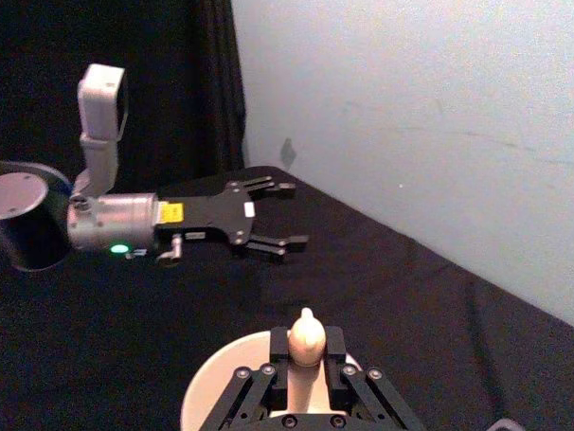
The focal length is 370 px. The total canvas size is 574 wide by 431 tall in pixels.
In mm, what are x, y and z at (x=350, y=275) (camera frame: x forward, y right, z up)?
(498, 86, -80)

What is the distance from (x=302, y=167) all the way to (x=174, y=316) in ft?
1.514

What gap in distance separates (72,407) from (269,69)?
704 mm

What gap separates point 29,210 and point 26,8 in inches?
25.48

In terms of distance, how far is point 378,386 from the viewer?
12.6cm

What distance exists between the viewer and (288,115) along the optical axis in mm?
798

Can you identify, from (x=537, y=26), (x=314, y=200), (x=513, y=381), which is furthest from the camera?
(x=314, y=200)

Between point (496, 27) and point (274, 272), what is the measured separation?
0.386 metres

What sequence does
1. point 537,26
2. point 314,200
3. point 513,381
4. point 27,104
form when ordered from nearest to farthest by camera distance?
point 513,381 < point 537,26 < point 314,200 < point 27,104

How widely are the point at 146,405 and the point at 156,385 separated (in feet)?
0.072

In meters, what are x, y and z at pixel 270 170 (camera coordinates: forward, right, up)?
(0.868, -0.038, 0.103)

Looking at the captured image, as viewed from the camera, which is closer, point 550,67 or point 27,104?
point 550,67

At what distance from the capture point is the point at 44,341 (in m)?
0.400

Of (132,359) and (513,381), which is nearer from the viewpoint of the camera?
(513,381)

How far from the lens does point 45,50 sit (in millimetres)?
768

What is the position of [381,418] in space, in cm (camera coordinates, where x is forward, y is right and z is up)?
(11.2, 2.9, -6.2)

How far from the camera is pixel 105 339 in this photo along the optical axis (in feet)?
1.318

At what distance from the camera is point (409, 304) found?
1.445 ft

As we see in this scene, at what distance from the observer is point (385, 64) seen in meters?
0.539

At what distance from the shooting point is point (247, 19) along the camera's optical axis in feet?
2.729

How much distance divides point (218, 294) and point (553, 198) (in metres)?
0.396

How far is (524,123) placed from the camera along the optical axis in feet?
1.300
